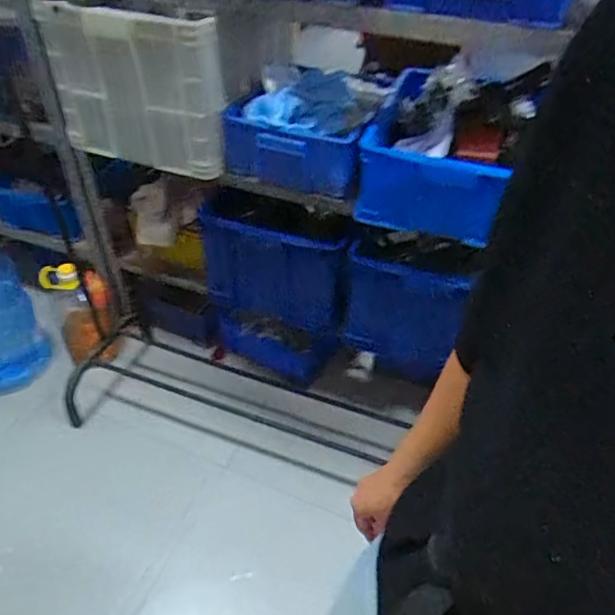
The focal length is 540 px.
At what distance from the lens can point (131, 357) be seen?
1630 millimetres

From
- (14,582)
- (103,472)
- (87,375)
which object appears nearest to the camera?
(14,582)

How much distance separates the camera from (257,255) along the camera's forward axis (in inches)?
52.13

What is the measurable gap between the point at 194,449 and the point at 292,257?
56.1cm

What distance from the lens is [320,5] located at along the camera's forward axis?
1014mm

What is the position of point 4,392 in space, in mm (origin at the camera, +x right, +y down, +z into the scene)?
(-894, 251, 1601)

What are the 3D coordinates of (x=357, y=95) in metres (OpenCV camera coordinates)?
(0.114, -0.486, 1.243)

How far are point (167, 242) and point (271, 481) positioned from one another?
694mm

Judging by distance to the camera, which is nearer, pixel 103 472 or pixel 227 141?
pixel 227 141

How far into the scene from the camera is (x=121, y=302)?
1.612 m

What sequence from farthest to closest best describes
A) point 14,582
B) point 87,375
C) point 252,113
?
point 87,375 → point 14,582 → point 252,113

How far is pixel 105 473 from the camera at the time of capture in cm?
142.2

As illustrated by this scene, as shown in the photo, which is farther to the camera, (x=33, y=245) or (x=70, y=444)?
(x=33, y=245)

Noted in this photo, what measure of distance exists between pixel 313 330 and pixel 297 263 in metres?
0.290

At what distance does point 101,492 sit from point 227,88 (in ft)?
3.430

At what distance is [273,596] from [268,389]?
0.484m

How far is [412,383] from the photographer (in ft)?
5.422

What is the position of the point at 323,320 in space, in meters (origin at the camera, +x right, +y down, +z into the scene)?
(0.044, 0.034, 1.491)

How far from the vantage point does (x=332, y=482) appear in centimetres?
139.3

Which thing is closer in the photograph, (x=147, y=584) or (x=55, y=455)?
(x=147, y=584)

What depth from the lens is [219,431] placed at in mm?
1402

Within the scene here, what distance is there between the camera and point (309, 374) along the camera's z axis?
162.1 centimetres

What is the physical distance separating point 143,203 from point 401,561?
1338 mm
